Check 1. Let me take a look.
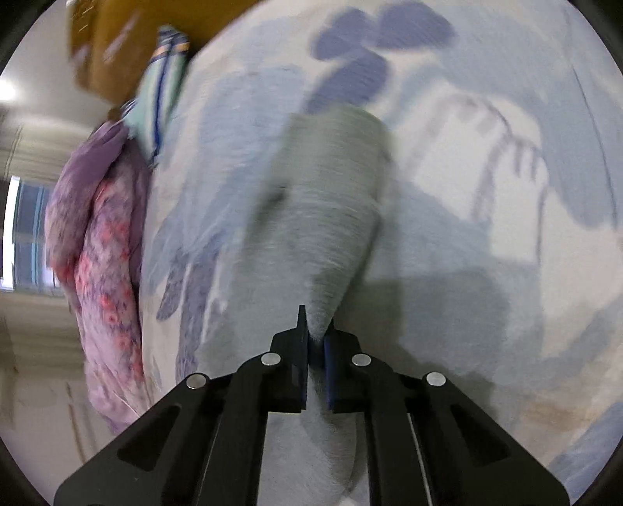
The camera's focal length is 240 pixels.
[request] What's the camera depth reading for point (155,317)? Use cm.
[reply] about 38.5 cm
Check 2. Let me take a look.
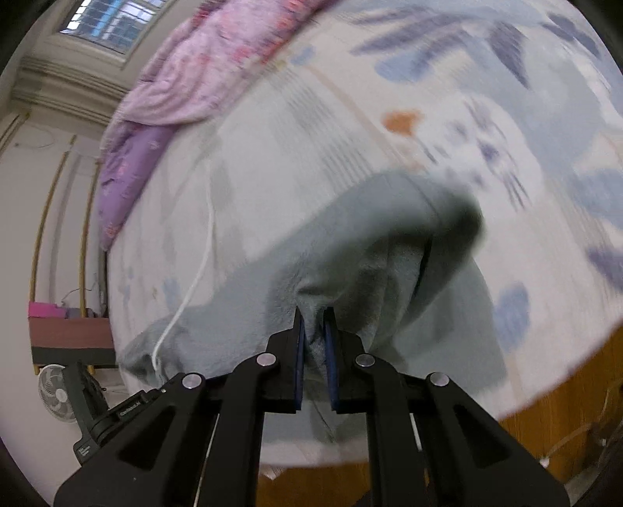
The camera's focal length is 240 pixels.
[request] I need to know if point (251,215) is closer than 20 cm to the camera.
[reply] no
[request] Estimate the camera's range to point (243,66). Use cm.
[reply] about 40.4 cm
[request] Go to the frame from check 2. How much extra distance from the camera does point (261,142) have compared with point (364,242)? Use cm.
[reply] about 24.0 cm
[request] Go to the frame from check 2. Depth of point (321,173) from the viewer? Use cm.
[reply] about 30.7 cm
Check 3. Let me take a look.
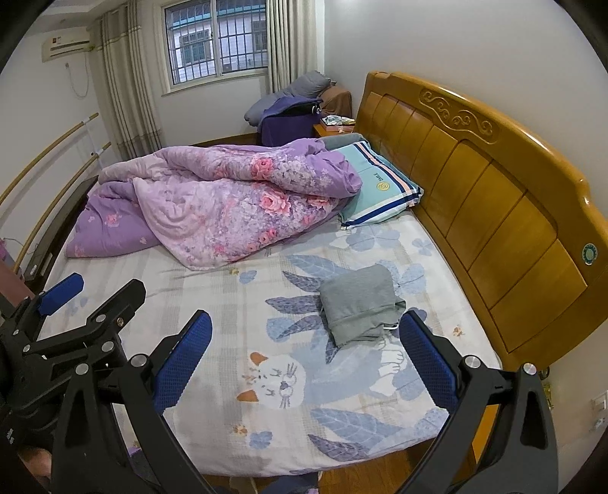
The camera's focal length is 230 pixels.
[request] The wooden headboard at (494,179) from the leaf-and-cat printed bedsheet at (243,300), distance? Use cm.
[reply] about 96.8 cm
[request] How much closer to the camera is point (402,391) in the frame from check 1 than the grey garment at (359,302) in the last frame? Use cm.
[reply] 61.7 cm
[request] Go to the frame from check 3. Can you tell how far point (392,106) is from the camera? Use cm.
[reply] about 110.2 cm
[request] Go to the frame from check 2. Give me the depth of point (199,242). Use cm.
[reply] about 44.0 cm
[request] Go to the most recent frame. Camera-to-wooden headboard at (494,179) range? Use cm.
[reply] about 56.4 cm
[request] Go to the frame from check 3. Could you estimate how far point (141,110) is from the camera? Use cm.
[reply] about 219.3 cm
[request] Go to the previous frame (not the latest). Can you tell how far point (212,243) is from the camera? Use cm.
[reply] about 41.3 cm
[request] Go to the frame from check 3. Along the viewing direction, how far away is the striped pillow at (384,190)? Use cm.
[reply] about 102.0 cm
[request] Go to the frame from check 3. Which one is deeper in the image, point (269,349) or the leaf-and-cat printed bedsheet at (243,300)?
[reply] the leaf-and-cat printed bedsheet at (243,300)
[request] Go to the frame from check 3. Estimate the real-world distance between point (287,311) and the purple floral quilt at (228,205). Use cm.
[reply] about 49.0 cm
